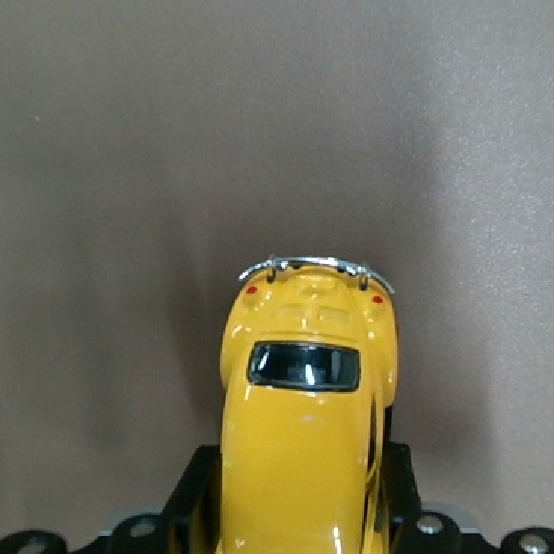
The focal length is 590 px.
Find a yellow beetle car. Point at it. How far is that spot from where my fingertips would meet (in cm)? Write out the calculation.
Where the fingertips would meet: pixel (300, 476), depth ≈ 16.4 cm
Yellow beetle car: pixel (310, 353), depth ≈ 13.3 cm
Forward = object depth − fingertip depth = 13.3 − 16.4 = -3.1 cm
Right of the fingertips ≈ 0.4 cm
Down from the fingertips ≈ -4.0 cm
Straight-line distance = √(forward² + right² + down²) = √((-3.1)² + 0.4² + (-4.0)²) = 5.1 cm
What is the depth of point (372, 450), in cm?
13.7
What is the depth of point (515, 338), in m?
0.162
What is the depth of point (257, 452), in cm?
12.9
